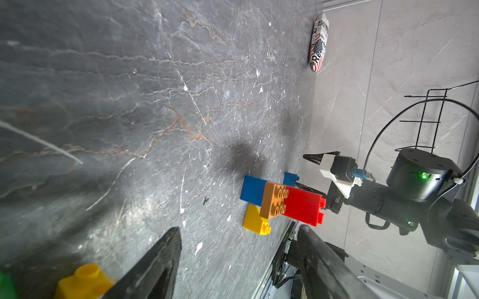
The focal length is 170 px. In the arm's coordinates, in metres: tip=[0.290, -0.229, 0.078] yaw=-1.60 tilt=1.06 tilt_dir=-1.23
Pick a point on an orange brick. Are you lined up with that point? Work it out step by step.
Orange brick: at (273, 207)
Where the gripper would land if lowered vertically: (168, 207)
Gap right in the picture ≈ 0.072 m
Gap up in the picture ≈ -0.017 m
Picture right, in the arm's axes = (cos(yaw), sin(yaw)) = (cos(-1.60), sin(-1.60)) = (-0.029, -1.000)
Picture up, in the arm's axes = (-sin(yaw), cos(yaw)) = (1.000, -0.029)
Move = gap right × picture right + gap up × picture up = 0.072 × (-0.029, -1.000) + (-0.017) × (1.000, -0.029) = (-0.019, -0.072) m
New position = tip + move = (0.290, -0.229) + (-0.019, -0.072) = (0.271, -0.301) m
Distance to move = √((-0.019)² + (-0.072)²) = 0.074 m
Lined up (within 0.02 m)? 0.074 ≥ 0.02, so no
